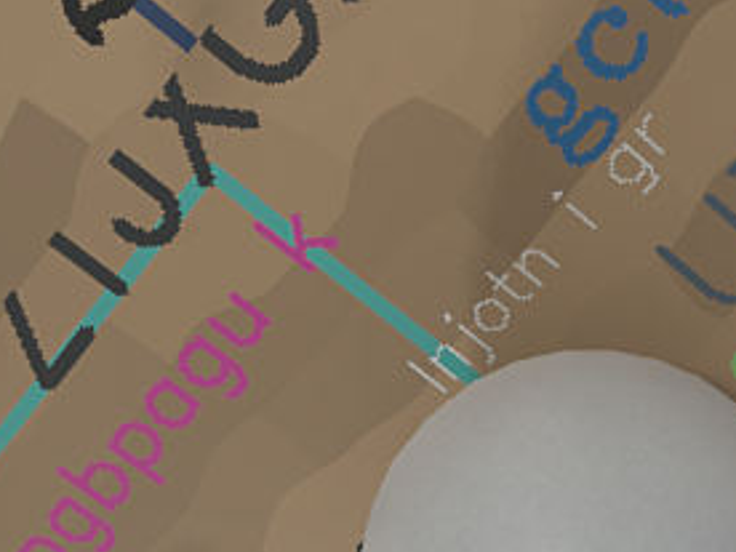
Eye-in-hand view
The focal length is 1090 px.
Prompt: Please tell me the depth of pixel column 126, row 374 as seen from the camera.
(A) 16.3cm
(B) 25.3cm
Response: (A) 16.3cm

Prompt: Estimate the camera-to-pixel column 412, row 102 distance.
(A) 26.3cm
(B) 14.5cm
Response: (B) 14.5cm

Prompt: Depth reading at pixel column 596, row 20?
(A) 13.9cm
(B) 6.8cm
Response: (A) 13.9cm

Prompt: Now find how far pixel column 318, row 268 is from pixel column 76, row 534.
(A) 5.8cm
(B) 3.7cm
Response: (A) 5.8cm

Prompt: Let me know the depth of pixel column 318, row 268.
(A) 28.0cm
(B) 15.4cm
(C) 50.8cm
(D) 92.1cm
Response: (B) 15.4cm

